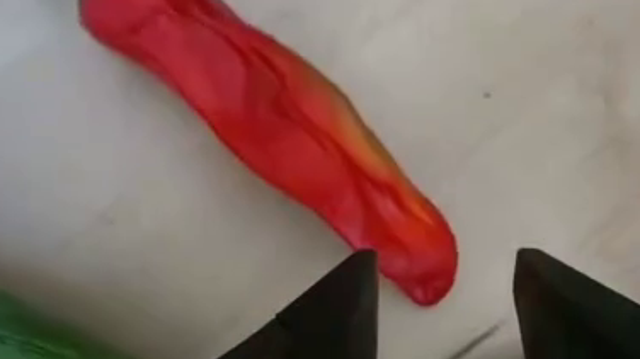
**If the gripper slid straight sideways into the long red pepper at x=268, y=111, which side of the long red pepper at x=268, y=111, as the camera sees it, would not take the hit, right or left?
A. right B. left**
B

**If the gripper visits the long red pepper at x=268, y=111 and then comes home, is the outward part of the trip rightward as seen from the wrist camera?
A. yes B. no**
B

